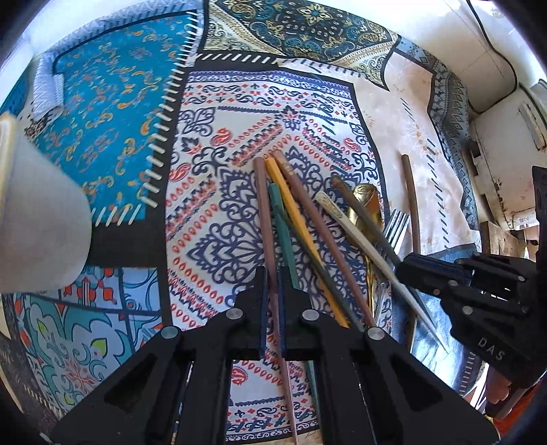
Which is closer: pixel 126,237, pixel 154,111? Pixel 126,237 is closest.
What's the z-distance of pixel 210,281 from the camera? Close to 0.118 m.
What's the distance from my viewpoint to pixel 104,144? Close to 0.116 m.
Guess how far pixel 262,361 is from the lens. It's roughly 0.114 m from the lens.
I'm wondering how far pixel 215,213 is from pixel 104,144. Somewhere around 0.111 m.
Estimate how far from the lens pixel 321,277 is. 0.132 m from the camera.
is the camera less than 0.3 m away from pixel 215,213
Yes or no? Yes.
